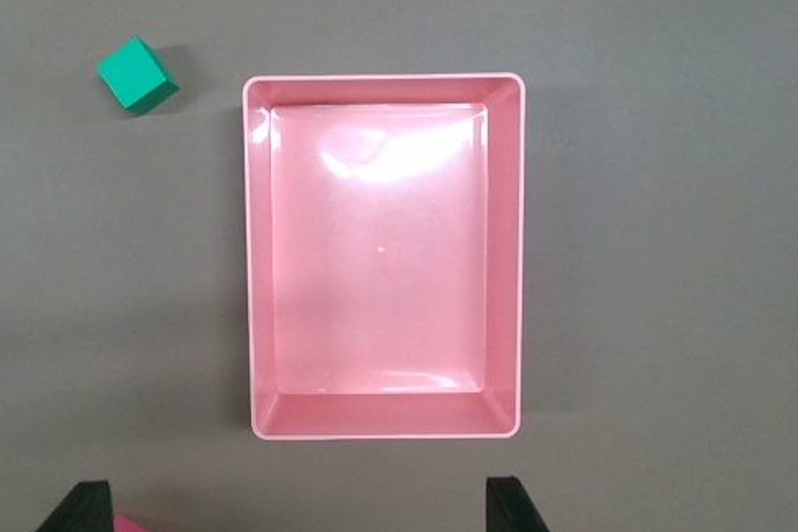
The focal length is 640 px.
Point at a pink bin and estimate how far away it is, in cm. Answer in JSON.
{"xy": [385, 81], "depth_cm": 55.6}
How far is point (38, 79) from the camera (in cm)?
63.9
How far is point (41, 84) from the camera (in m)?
0.639
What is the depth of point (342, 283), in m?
0.654
